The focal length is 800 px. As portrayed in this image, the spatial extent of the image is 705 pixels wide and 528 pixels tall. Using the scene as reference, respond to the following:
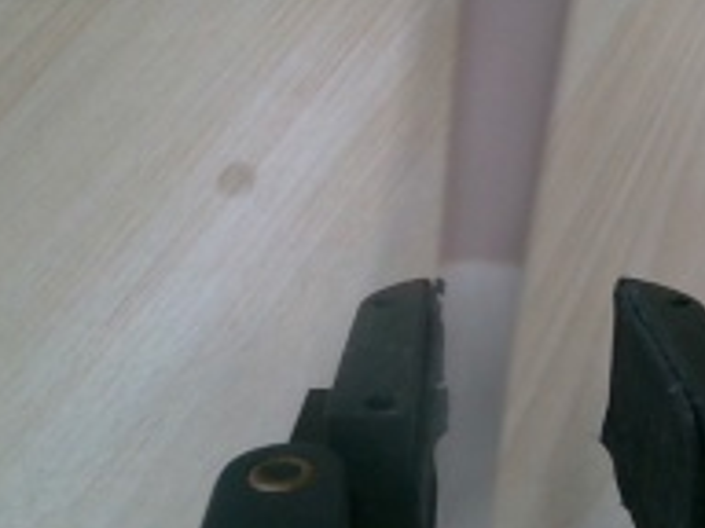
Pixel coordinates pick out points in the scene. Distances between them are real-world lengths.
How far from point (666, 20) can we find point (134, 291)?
4.78 inches

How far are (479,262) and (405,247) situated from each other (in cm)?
1.4

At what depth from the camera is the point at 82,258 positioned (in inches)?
5.55

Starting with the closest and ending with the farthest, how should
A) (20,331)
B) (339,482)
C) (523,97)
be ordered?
(339,482) → (20,331) → (523,97)

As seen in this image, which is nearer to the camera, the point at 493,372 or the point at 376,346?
the point at 376,346

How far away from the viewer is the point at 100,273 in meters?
0.140

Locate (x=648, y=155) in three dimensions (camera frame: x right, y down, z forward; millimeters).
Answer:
(60, -22, 157)

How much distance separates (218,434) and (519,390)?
53 millimetres

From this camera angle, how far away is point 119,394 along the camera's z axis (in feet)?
0.444

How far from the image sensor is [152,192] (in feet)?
0.476

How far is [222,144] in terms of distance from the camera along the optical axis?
149 millimetres

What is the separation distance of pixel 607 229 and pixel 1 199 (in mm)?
109

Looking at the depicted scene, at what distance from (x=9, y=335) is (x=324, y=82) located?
71mm

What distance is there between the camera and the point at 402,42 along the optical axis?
158 millimetres

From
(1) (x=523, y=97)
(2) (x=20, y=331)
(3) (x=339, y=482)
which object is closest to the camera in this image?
(3) (x=339, y=482)

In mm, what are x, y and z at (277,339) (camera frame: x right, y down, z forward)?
(-12, 13, 140)

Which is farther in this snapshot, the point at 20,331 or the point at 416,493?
the point at 20,331

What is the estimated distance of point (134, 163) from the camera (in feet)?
0.480

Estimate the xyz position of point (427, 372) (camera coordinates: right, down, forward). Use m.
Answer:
(0.008, 0.012, 0.084)

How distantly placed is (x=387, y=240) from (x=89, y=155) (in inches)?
2.12

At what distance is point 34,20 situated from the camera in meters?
0.152

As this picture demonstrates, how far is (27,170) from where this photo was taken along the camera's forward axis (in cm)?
14.4

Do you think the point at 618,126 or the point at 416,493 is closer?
the point at 416,493
